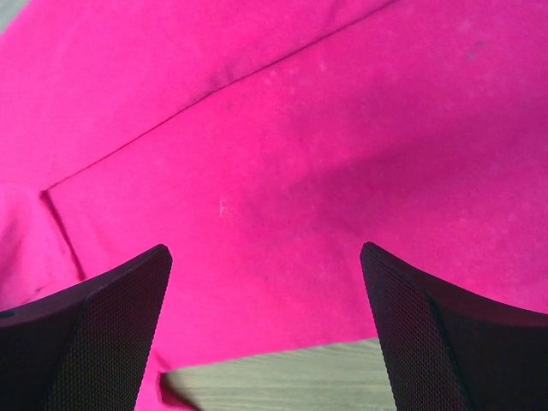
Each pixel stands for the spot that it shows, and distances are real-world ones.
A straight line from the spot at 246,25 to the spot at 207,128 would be 7.1 cm long.
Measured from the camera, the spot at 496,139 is 17.6 cm away.
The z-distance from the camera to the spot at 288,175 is 22.5 cm.
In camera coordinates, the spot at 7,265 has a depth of 39.0 cm.
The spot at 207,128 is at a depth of 23.7 cm.
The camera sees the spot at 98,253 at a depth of 31.9 cm.
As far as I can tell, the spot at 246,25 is 20.4 cm from the camera.
